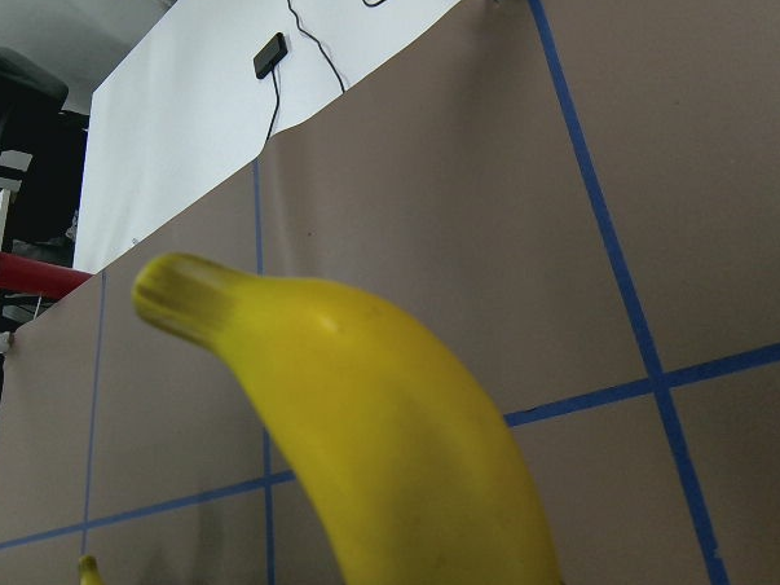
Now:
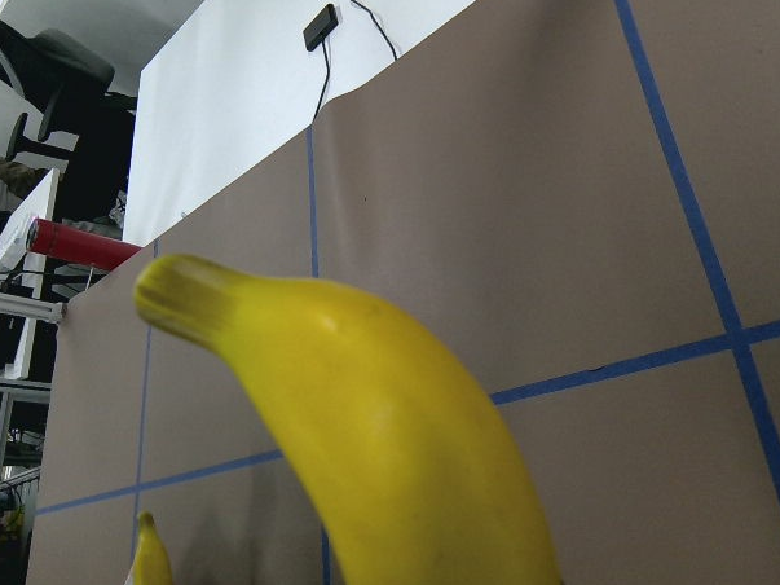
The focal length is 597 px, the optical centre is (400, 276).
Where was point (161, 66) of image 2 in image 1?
[115, 86]
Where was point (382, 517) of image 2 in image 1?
moved
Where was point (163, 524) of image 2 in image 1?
[106, 568]
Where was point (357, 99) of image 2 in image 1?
[305, 131]
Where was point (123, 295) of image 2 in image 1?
[72, 324]
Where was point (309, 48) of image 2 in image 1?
[259, 76]
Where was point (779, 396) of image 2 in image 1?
[696, 439]
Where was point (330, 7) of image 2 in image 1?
[279, 36]
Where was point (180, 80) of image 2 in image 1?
[132, 104]
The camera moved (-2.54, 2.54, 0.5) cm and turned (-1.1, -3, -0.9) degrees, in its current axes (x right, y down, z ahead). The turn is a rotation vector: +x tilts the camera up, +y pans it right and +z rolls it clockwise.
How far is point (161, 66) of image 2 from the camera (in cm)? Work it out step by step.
Match in image 1: (115, 86)
Lens distortion: small
With the camera's turn undone = (115, 86) rotated by (1.1, 3, 0.9) degrees = (154, 74)
Shift in y = 74 - 66 = 8 px, too small to triangulate
Estimated depth ≈ 149.8 cm
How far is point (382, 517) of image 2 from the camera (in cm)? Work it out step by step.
Match in image 1: it moved, so can't triangulate
Estimated depth ≈ 10.0 cm
